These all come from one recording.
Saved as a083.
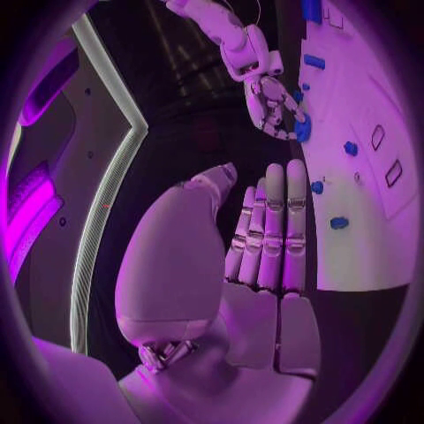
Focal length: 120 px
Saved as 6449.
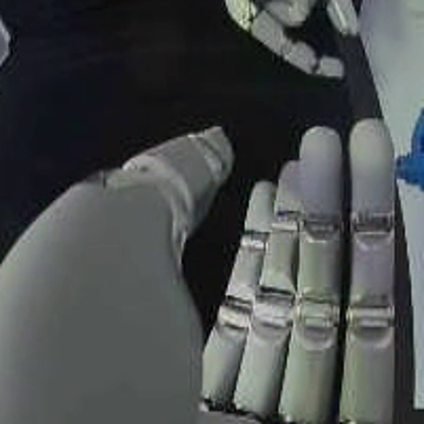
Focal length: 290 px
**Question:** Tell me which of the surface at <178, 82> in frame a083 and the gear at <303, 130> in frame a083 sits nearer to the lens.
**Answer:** gear at <303, 130> in frame a083

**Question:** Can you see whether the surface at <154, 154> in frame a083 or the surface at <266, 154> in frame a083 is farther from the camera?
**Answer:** surface at <154, 154> in frame a083

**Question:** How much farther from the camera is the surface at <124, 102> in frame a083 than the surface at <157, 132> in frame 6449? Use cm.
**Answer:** 28

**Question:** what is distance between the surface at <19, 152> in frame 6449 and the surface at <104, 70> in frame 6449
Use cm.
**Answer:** 45

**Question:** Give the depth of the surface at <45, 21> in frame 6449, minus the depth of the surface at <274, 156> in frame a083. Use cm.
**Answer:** 67

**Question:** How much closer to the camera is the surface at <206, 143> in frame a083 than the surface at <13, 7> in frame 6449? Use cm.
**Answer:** 38

